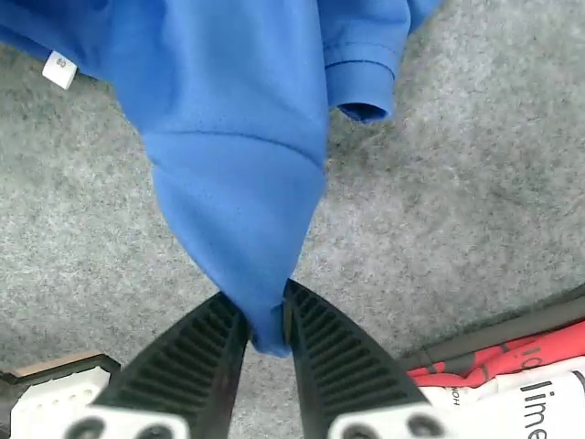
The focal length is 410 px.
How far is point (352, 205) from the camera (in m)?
0.240
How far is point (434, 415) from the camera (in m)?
0.076
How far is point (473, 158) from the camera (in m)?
0.236
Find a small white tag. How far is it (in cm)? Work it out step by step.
Pixel: (59, 70)
Edge pixels: (53, 82), (67, 58)
Size in the image = sqrt((67 - 53)**2 + (82 - 58)**2) = 28 px
Real size ~ 1.4 cm
Depth = focal length * real size / size in the image = 410 * 1.4 / 28 = 20.5 cm
